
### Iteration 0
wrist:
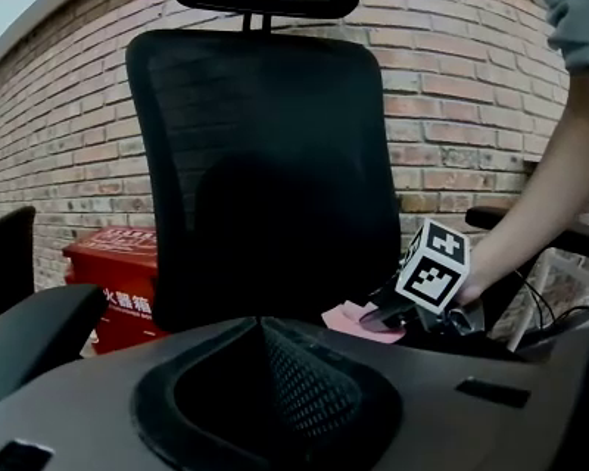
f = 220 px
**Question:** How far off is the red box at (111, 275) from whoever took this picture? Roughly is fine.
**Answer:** 442mm

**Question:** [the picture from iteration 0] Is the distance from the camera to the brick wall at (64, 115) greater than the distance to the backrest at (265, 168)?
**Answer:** yes


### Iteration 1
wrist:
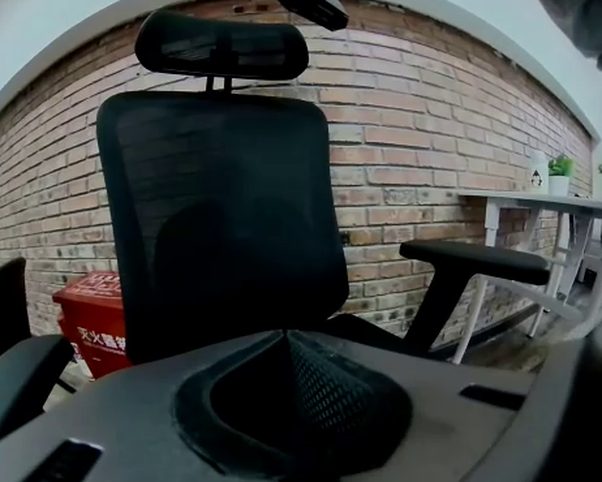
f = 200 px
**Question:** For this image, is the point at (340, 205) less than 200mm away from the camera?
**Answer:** no

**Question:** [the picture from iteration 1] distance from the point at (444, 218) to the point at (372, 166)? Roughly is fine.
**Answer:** 311mm

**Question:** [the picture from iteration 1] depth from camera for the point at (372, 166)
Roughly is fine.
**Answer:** 536mm

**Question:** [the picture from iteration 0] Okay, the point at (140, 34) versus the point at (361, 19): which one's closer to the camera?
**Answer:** the point at (140, 34)

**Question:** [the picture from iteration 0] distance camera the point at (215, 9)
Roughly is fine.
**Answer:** 270mm

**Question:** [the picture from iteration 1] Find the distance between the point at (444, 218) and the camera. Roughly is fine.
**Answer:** 581mm

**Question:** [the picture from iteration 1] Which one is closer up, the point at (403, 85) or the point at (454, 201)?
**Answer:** the point at (403, 85)

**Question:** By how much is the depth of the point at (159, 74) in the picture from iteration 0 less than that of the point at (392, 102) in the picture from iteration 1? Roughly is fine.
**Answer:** 209mm

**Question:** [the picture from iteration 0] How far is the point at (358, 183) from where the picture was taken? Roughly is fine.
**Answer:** 429mm

